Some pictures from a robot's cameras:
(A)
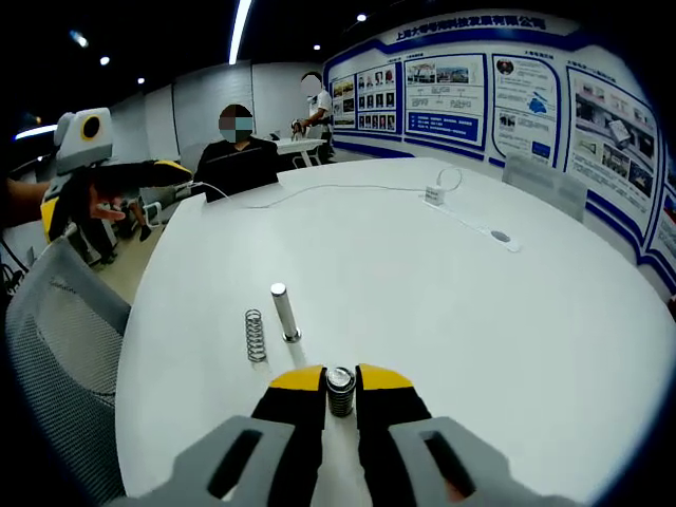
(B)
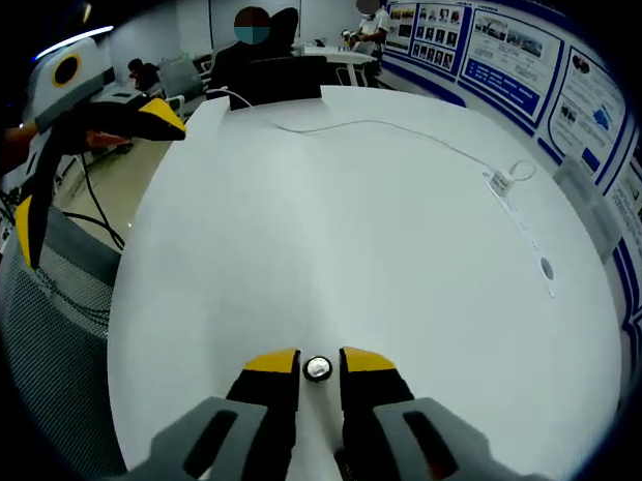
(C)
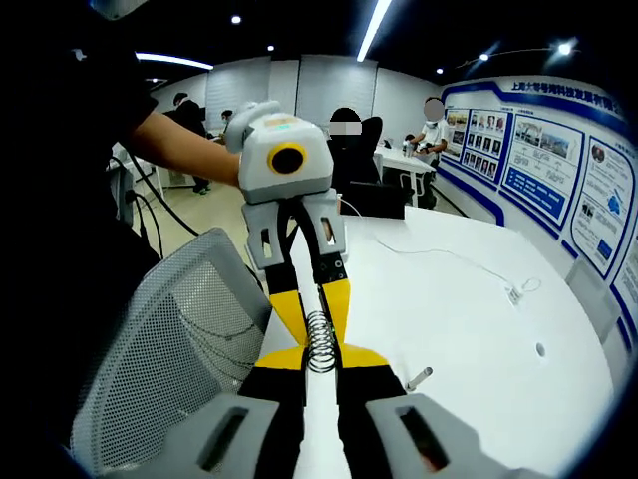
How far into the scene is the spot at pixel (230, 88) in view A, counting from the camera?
117.8 in.
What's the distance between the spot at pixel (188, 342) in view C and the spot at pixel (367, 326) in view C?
10.7 in.
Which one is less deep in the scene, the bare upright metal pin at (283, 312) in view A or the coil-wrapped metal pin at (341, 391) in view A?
The coil-wrapped metal pin.
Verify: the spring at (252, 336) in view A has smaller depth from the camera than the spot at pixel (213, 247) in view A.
Yes.
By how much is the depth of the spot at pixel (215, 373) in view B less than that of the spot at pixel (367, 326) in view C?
7.7 in.
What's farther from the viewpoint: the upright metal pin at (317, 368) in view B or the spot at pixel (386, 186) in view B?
The spot at pixel (386, 186) in view B.
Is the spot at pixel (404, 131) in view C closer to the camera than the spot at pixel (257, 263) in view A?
No.
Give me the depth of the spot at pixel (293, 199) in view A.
19.3 in.
